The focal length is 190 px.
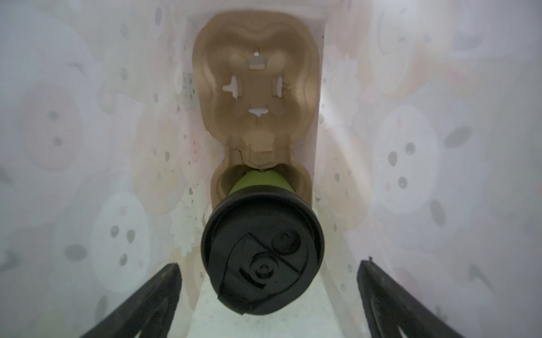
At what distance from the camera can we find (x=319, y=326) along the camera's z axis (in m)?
0.18

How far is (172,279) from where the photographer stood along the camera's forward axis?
3.51 inches

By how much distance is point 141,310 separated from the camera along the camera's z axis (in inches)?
2.68

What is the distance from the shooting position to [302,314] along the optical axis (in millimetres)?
192

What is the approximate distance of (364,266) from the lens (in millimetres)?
89

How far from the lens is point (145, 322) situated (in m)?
0.07

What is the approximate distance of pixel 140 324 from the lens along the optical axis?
0.07m

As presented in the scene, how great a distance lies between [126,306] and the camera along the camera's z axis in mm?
67
